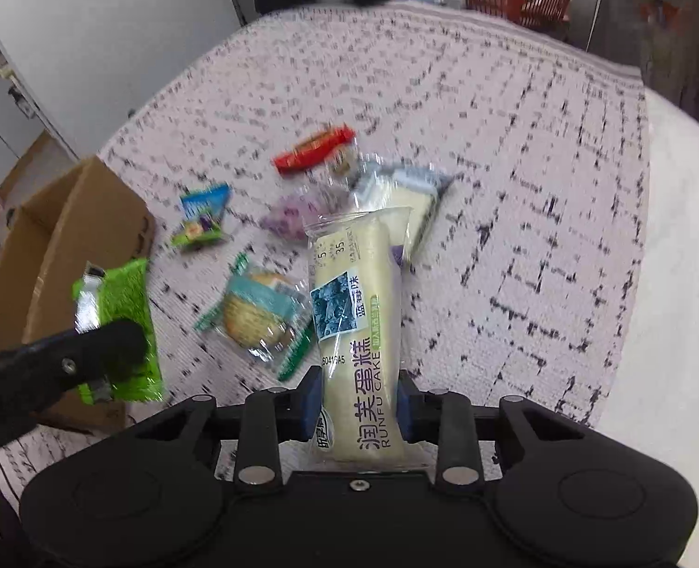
From the viewpoint of this photo, the spot at [435, 151] is 26 centimetres away.
From the spot at [435, 151] to the spot at [499, 215] it is 8 centimetres.
In camera coordinates, the spot at [499, 215] has a depth of 22 centimetres.
